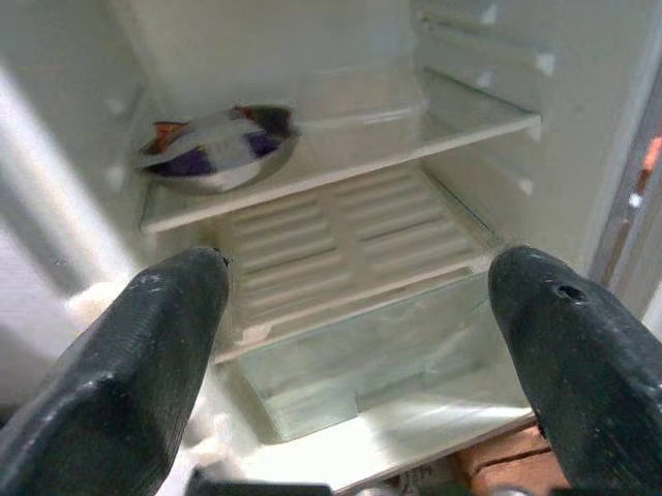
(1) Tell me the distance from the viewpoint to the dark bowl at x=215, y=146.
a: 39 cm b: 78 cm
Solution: a: 39 cm
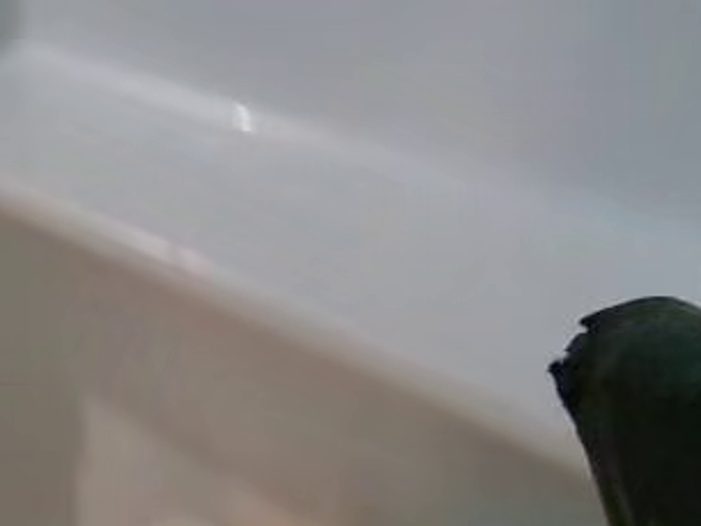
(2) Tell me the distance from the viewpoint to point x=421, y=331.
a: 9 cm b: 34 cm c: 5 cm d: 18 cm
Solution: d: 18 cm
